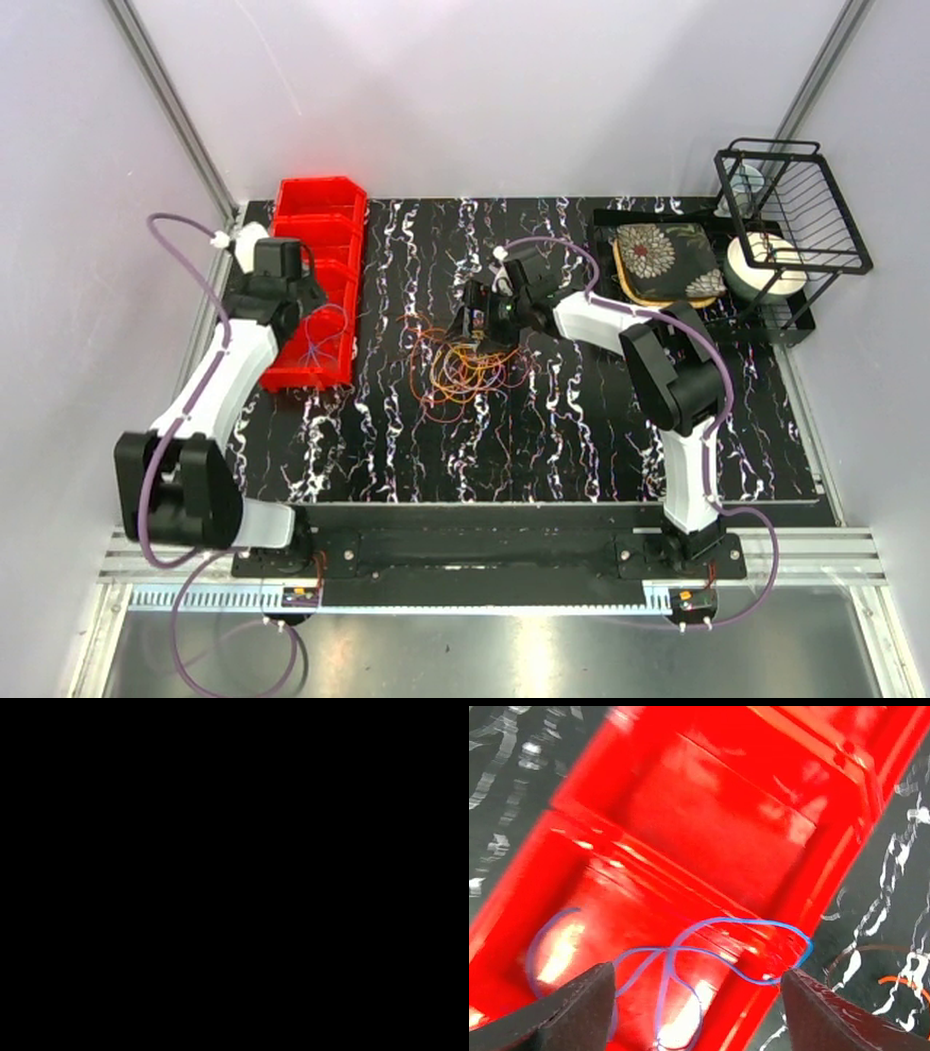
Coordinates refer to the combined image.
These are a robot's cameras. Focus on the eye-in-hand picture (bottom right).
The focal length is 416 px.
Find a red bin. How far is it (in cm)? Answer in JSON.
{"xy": [714, 814], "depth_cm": 31.2}
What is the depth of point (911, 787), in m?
0.34
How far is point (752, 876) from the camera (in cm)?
31.5
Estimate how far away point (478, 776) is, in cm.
28.7
